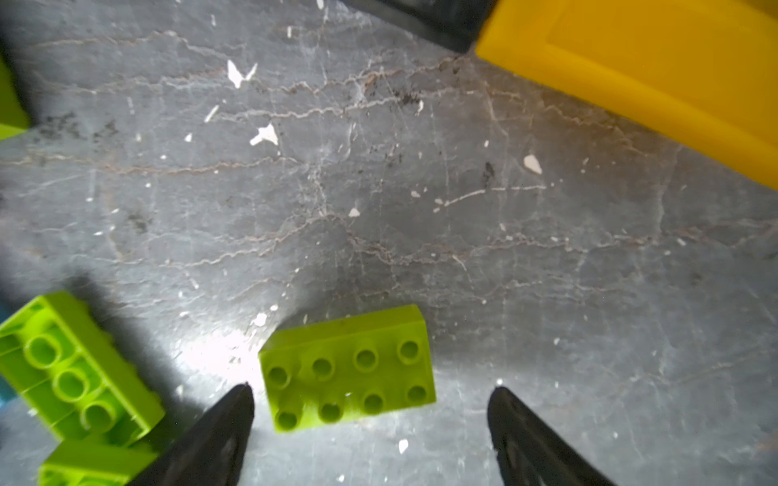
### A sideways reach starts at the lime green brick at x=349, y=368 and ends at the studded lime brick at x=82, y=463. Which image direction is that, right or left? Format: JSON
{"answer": "left"}

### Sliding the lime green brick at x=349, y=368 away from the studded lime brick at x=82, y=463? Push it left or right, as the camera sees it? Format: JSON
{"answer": "right"}

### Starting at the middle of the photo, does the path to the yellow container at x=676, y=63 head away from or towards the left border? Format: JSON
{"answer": "away from"}

